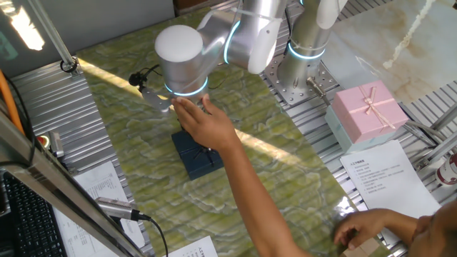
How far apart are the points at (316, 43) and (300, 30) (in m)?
0.069
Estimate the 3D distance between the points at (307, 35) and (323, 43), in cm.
7.7
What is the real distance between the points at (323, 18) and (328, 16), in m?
0.013
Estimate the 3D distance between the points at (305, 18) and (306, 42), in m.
0.081
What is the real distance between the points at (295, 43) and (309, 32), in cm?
7.7
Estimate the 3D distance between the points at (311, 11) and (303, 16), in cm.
5.1
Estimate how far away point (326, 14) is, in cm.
94.1
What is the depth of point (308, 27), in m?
1.011
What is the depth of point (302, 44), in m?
1.073
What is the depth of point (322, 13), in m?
0.934
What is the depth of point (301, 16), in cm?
101.9
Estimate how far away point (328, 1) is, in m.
0.901
